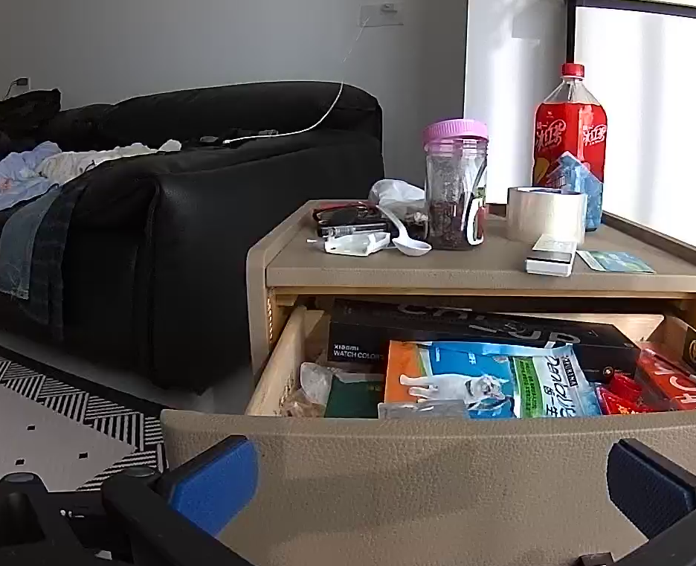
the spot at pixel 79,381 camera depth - 1.248 metres.
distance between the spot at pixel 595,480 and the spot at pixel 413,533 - 0.088 metres.
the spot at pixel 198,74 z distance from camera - 2.277 metres.
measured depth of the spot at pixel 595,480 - 0.223 metres.
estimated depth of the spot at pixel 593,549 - 0.233 metres.
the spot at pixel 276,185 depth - 1.254 metres.
